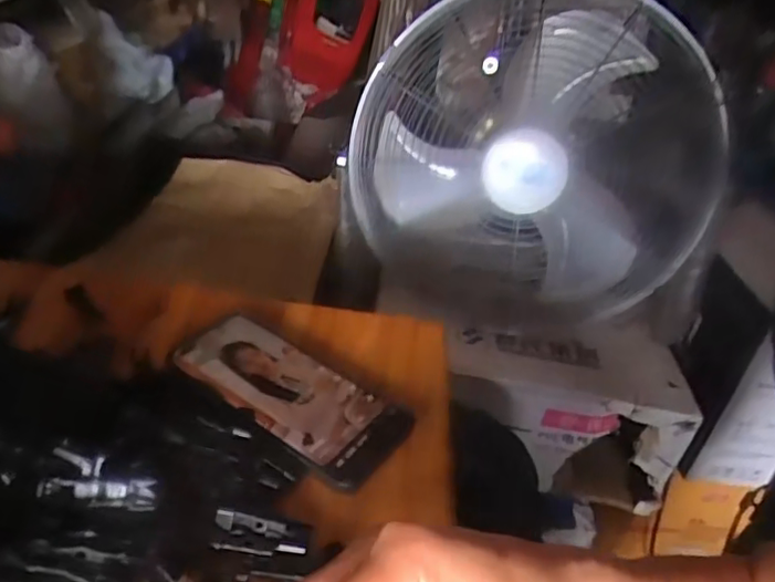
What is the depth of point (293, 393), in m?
0.431
